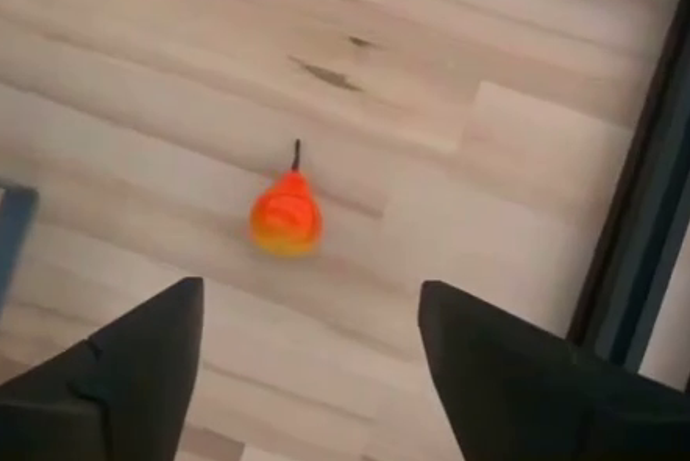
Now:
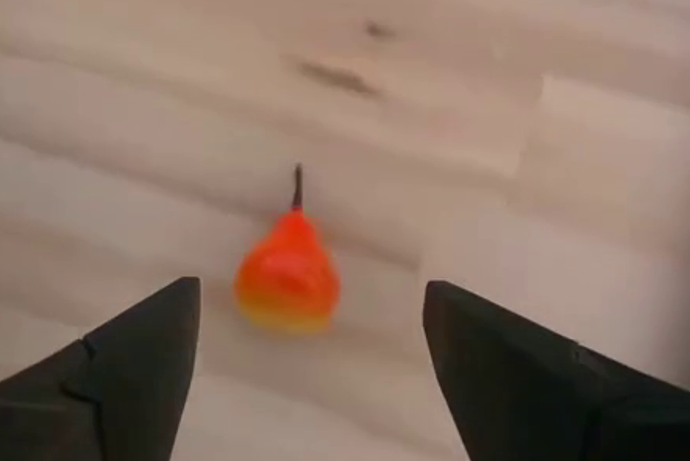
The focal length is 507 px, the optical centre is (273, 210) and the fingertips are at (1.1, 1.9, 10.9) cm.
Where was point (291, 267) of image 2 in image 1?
[289, 208]
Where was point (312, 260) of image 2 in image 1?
[305, 204]
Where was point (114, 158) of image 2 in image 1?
[165, 129]
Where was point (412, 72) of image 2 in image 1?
[385, 75]
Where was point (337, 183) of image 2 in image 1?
[327, 153]
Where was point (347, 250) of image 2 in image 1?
[331, 201]
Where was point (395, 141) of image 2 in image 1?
[370, 125]
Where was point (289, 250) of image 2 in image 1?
[288, 198]
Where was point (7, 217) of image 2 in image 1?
[85, 168]
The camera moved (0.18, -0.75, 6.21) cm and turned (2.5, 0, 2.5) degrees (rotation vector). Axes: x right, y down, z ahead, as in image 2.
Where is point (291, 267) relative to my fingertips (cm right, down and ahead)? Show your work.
Match in image 1: (289, 208)
Lens distortion: small
Corrected for the turn = (289, 208) rotated by (-2.5, 0, -2.5) degrees = (289, 229)
Parallax in y = 229 − 267 = -38 px
Pixels from centre = 229 − 210 = 19 px
Depth = (focal length × move down − pixels from centre × move ahead) / parallax = (507 × (-0.75) − 19 × 6.21) / (-38) = (-380.25 − 117.99) / (-38) = -498.24 / (-38) = 13.1 cm
Right of the camera = (x − centre x) × depth / focal length = (291 − 273) × 13.1 / 507 = 0.5 cm
Down from the camera = (y − centre y) × depth / focal length = (267 − 210) × 13.1 / 507 = 1.5 cm
Offset = (right, down, depth) − fingertips = (0.5, 1.5, 13.1) − (1.1, 1.9, 10.9) = (-0.6, -0.4, 2.2) cm
Between the fingers? no
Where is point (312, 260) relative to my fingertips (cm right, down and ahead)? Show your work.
Match in image 1: (305, 204)
Lens distortion: small
Corrected for the turn = (305, 204) rotated by (-2.5, 0, -2.5) degrees = (305, 225)
Parallax in y = 225 − 260 = -35 px
Pixels from centre = 225 − 210 = 15 px
Depth = (focal length × move down − pixels from centre × move ahead) / parallax = (507 × (-0.75) − 15 × 6.21) / (-35) = (-380.25 − 93.15) / (-35) = -473.4 / (-35) = 13.5 cm
Right of the camera = (x − centre x) × depth / focal length = (312 − 273) × 13.5 / 507 = 1.0 cm
Down from the camera = (y − centre y) × depth / focal length = (260 − 210) × 13.5 / 507 = 1.3 cm
Offset = (right, down, depth) − fingertips = (1.0, 1.3, 13.5) − (1.1, 1.9, 10.9) = (-0.1, -0.6, 2.6) cm
Between the fingers? no
